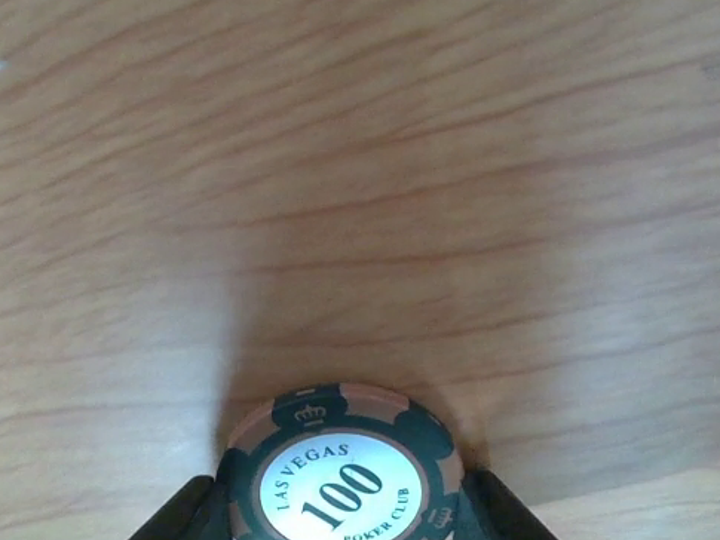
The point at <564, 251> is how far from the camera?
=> Close to 7.7 centimetres.
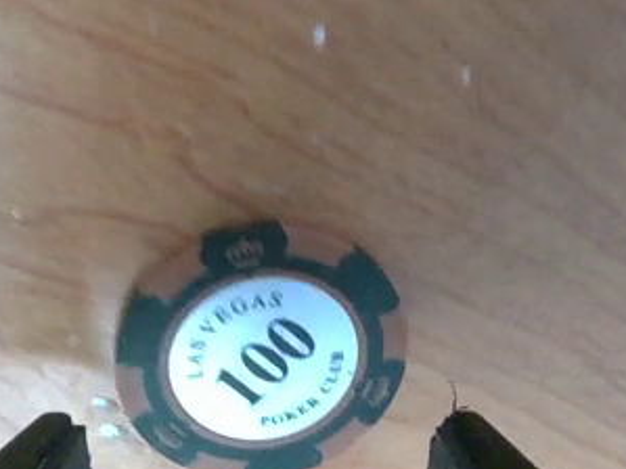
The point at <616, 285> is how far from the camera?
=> Close to 12.1 centimetres.
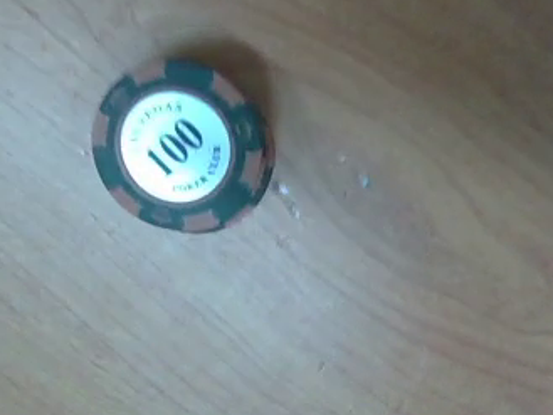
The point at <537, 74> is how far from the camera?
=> Close to 14.7 centimetres.
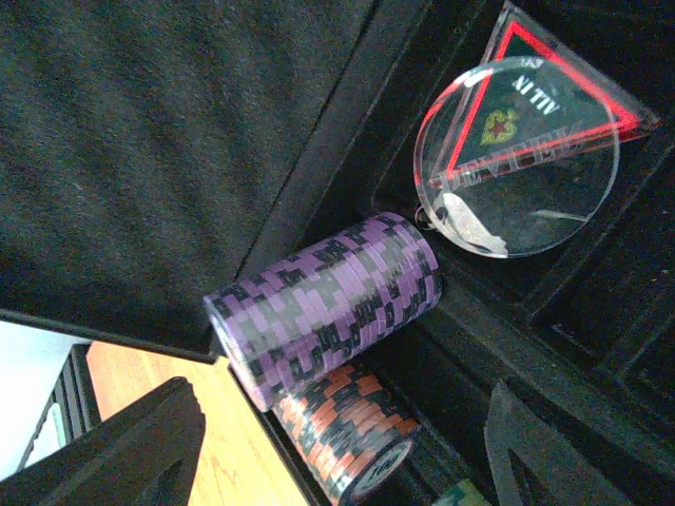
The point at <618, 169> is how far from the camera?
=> Close to 11.5 centimetres.
